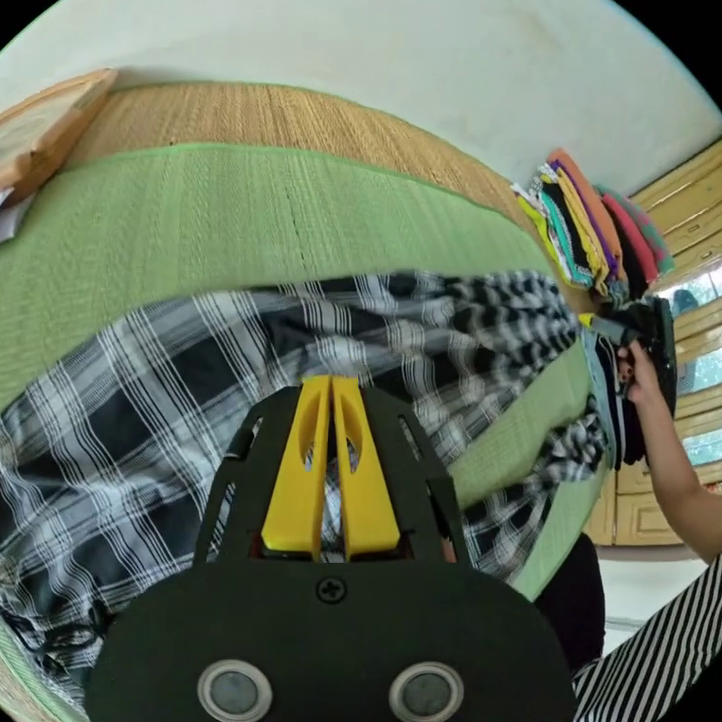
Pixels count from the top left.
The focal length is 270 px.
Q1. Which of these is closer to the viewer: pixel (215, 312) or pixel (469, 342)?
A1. pixel (215, 312)

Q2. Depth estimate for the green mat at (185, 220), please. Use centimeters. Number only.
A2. 18.7

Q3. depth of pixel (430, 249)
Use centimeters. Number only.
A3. 32.6

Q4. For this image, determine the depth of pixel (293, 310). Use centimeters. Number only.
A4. 20.0

